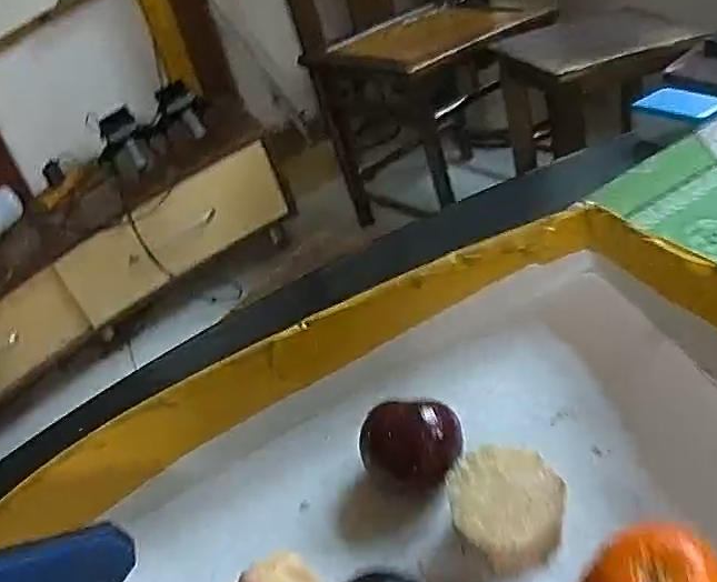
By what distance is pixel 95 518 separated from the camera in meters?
0.22

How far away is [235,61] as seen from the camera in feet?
6.32

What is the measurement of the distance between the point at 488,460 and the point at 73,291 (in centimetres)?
161.6

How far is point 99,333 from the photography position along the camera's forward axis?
5.623 ft

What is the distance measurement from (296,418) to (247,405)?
0.063 feet

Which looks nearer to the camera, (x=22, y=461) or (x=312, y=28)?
(x=22, y=461)

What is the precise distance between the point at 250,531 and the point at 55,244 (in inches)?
62.33

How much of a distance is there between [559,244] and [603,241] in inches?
0.60

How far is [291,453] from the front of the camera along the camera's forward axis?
224mm

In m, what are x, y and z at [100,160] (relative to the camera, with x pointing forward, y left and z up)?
(1.772, 0.713, 0.378)

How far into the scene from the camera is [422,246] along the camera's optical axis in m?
0.30

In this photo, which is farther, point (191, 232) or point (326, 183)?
point (326, 183)

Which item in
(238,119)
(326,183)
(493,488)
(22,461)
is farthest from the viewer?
(326,183)

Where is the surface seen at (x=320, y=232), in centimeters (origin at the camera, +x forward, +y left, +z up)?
(182.4, 10.3, 15.6)

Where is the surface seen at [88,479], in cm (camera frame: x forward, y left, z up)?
(20.9, 9.2, -5.6)

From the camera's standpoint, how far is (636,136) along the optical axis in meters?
0.32

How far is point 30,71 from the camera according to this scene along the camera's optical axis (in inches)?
66.70

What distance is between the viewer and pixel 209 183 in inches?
64.22

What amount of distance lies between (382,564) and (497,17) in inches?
57.77

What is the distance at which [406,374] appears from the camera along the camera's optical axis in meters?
0.23

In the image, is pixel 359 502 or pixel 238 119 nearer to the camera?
pixel 359 502

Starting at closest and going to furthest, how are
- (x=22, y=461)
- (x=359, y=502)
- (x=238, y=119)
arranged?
1. (x=359, y=502)
2. (x=22, y=461)
3. (x=238, y=119)

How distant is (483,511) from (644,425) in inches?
2.37
